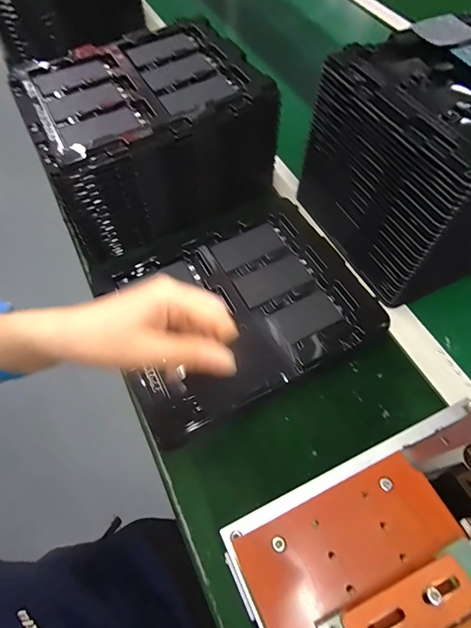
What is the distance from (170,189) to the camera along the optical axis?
465 millimetres

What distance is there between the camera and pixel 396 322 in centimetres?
45.6

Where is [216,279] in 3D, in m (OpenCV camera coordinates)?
(-0.023, -0.041, 0.441)

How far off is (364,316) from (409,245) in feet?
0.28

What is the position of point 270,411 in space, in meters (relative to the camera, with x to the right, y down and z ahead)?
(0.036, 0.104, 0.398)

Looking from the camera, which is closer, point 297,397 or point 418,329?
point 297,397

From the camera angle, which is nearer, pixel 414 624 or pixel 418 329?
pixel 414 624

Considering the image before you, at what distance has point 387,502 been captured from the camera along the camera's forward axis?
257 millimetres

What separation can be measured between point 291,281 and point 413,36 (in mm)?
285

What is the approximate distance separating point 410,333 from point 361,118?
9.48 inches

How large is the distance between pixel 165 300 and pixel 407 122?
274 mm

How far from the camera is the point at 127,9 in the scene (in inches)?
30.02

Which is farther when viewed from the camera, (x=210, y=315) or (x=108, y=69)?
(x=108, y=69)

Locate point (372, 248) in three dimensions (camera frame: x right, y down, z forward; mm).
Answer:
(157, -75, 443)

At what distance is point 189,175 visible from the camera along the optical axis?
0.46 meters

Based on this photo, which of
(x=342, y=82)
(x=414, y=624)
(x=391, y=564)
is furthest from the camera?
(x=342, y=82)

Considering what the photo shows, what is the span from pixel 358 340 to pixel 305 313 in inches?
2.47

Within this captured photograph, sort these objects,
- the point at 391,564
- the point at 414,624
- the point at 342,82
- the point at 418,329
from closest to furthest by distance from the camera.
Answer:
the point at 414,624, the point at 391,564, the point at 342,82, the point at 418,329

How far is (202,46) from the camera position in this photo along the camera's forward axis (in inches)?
19.18

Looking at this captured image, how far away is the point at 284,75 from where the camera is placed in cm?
124.6

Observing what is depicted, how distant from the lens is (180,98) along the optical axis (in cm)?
44.1

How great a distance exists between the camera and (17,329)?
0.828ft

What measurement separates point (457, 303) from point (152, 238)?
1.347ft
